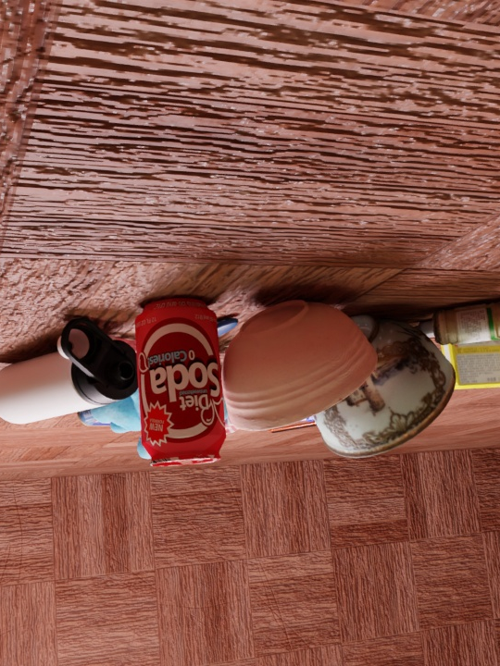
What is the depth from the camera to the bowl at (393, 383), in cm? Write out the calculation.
Opposite edges: (407, 323), (355, 458)
Actual size parallel to the image plane ≈ 15.0 cm
Apparent size = √((407 - 355)² + (458 - 323)²) = 145 px
Focal length ≈ 850 px
Distance = focal length · actual size / apparent size = 850 · 15.0 / 145 = 87.9 cm
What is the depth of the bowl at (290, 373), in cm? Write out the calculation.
Opposite edges: (223, 365), (376, 365)
Actual size parallel to the image plane ≈ 14.1 cm
Apparent size = 376 - 223 = 153 px
Distance = focal length · actual size / apparent size = 850 · 14.1 / 153 = 78.3 cm
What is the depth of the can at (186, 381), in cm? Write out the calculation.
Opposite edges: (174, 297), (186, 464)
Actual size parallel to the image plane ≈ 15.0 cm
Apparent size = √((186 - 174)² + (464 - 297)²) = 167 px
Distance = focal length · actual size / apparent size = 850 · 15.0 / 167 = 76.3 cm
